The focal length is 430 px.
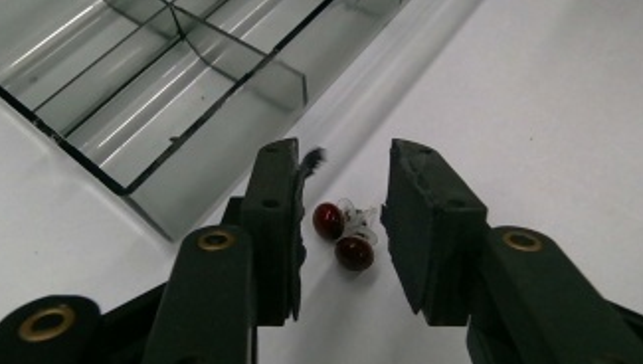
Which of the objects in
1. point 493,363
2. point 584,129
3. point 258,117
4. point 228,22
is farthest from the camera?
point 228,22

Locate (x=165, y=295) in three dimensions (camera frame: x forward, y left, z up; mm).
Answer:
(59, 21, -16)

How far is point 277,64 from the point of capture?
0.376ft

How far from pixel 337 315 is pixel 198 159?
0.191 feet

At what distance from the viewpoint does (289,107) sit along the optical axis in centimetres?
14.0

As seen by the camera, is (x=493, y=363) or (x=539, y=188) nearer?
(x=493, y=363)

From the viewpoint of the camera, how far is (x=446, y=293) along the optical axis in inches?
3.07

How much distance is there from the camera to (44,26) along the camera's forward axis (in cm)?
18.5

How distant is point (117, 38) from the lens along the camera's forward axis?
0.179m

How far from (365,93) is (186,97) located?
67 millimetres

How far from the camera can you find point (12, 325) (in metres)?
0.055

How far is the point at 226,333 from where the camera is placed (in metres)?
0.053

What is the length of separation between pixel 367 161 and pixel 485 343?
8.3 centimetres

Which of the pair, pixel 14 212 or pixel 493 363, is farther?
pixel 14 212

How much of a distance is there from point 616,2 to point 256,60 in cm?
15.1

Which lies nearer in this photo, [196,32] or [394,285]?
[394,285]

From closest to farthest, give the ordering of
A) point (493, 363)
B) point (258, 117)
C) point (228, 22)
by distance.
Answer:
1. point (493, 363)
2. point (258, 117)
3. point (228, 22)

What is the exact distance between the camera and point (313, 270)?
0.129 m

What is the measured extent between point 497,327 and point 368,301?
60mm

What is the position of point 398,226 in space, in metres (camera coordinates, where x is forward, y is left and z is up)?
(0.092, -0.016, -0.009)

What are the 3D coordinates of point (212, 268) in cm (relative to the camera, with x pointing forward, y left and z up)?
(6.4, 1.6, -1.3)

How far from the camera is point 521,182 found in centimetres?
14.0
